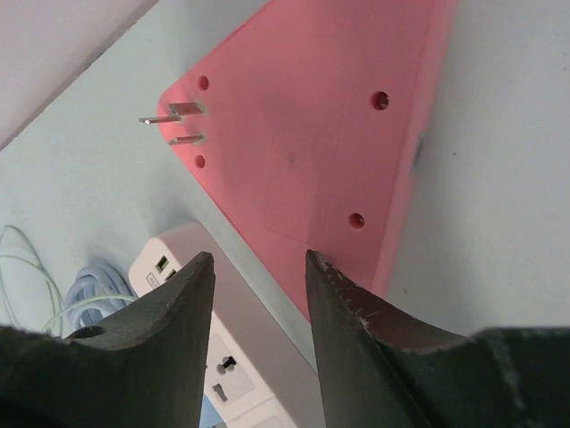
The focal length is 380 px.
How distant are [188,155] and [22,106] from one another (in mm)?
186

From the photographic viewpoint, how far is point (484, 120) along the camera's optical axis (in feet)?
0.446

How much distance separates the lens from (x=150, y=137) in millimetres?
227

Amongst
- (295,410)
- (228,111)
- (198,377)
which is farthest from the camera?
(295,410)

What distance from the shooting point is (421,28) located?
11.0 cm

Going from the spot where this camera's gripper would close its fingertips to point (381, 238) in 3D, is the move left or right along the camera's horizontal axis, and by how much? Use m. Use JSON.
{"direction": "right", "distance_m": 0.042}

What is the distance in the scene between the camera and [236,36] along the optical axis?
14.4 cm

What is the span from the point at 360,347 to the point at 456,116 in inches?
4.06

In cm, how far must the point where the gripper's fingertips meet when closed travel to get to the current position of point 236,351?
6.6

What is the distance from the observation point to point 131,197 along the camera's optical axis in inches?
9.84

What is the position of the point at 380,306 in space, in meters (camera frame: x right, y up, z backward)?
(0.023, -0.022, -0.093)

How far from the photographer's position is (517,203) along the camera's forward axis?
13.7 centimetres

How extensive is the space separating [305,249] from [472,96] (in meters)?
0.079

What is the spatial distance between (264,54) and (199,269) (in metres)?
0.080

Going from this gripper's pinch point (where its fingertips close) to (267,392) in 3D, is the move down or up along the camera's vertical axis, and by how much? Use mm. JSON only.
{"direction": "down", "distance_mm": 68}

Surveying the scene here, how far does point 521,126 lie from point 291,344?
0.144 meters

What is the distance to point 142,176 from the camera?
0.787ft

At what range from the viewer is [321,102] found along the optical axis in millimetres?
131

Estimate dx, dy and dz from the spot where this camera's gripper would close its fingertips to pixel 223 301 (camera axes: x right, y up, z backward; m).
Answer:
(-0.022, -0.028, -0.050)

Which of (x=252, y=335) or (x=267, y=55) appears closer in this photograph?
(x=267, y=55)

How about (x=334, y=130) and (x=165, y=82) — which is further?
(x=165, y=82)

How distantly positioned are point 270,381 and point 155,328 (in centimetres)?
12.7

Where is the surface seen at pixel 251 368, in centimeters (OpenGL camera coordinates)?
(-1.7, -7.5, -18.5)

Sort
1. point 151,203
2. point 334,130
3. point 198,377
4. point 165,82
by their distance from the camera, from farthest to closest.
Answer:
point 151,203, point 165,82, point 334,130, point 198,377

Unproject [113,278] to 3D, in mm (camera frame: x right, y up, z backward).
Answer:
(-129, -48, -279)

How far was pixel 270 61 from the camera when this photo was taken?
0.138 meters

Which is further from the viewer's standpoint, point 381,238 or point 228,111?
point 228,111
